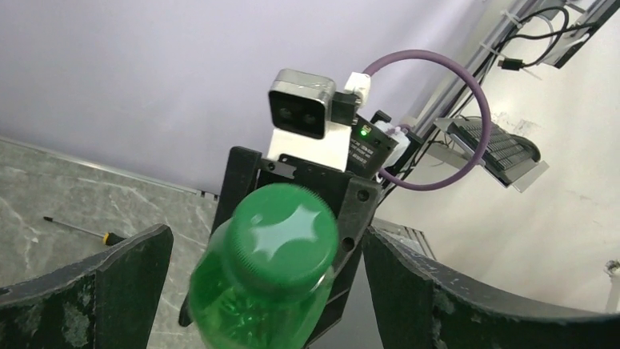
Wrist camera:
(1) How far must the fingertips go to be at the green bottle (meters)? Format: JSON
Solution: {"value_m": 0.059}
